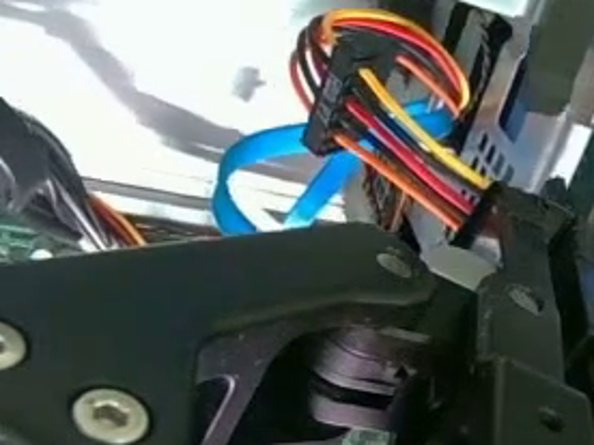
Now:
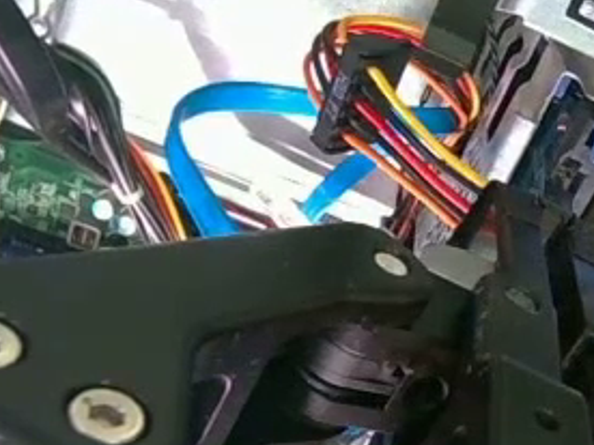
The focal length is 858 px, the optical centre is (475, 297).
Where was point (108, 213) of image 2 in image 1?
hidden
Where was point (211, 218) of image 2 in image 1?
hidden
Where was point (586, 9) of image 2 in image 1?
out of view
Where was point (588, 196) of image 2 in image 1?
out of view
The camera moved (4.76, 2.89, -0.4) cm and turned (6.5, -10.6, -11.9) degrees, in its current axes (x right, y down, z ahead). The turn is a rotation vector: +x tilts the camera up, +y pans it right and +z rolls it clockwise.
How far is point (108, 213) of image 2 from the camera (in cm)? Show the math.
Same point in image 1: hidden, so can't triangulate
Estimated depth ≈ 31.2 cm
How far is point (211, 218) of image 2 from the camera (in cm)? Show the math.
Same point in image 1: hidden, so can't triangulate
Estimated depth ≈ 16.7 cm
